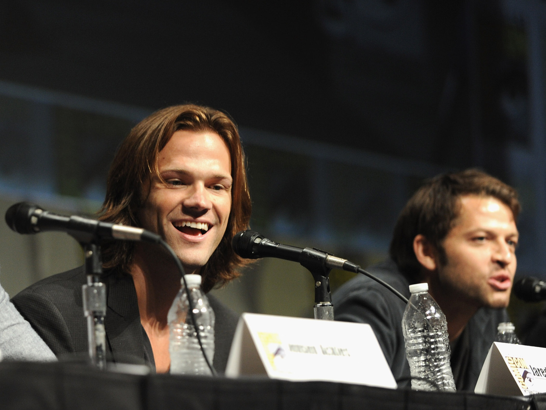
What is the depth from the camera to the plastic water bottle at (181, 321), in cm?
693.0
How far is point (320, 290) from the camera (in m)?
7.023
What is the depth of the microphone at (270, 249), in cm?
702.2
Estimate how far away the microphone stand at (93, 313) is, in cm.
676.8
